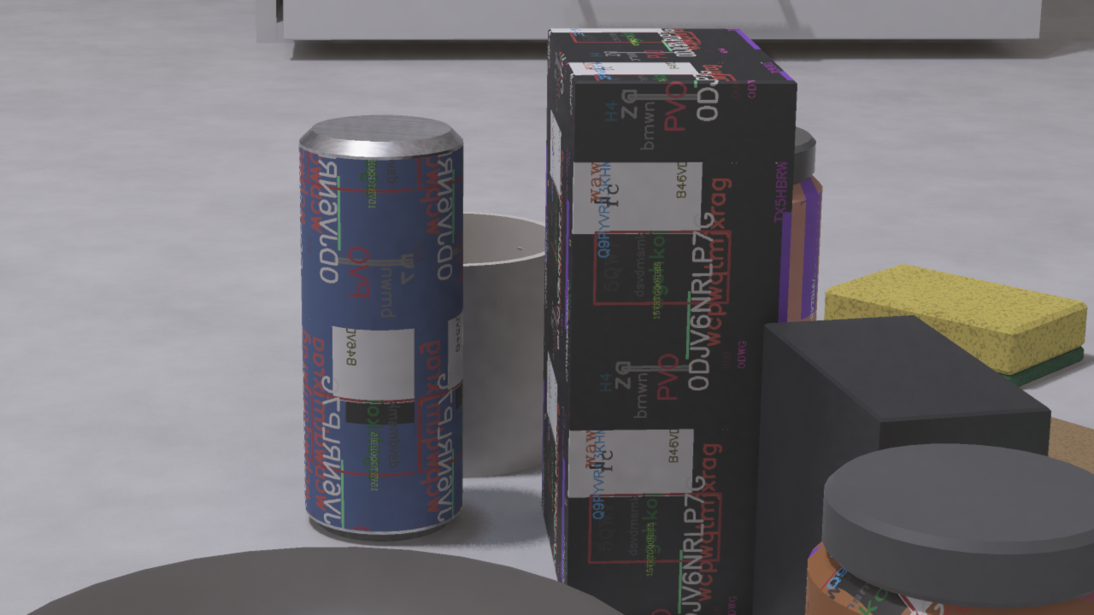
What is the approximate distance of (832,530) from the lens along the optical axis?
0.491 m

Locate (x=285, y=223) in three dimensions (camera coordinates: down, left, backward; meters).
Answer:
(-0.044, 0.136, -1.167)

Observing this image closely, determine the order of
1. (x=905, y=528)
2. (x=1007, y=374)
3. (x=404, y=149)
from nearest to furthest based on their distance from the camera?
1. (x=905, y=528)
2. (x=404, y=149)
3. (x=1007, y=374)

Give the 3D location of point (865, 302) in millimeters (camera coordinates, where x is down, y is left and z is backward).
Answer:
(-2, -134, -944)

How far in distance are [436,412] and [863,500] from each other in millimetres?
263

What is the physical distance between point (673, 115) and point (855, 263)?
48.1cm

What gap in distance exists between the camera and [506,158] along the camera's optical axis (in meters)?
1.332

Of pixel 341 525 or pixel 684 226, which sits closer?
pixel 684 226

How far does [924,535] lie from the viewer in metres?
0.470

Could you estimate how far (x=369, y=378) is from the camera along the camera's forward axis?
0.719 meters

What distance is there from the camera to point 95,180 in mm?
1259

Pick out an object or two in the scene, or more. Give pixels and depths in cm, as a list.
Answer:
- box (661, 309): 65.0 cm
- can (382, 325): 71.4 cm

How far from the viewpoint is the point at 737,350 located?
2.150ft

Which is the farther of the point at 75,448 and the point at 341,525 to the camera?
the point at 75,448

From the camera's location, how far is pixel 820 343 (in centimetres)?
62.4

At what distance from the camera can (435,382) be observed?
72.7 centimetres

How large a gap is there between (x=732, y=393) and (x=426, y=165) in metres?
0.125

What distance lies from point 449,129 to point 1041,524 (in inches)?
11.83
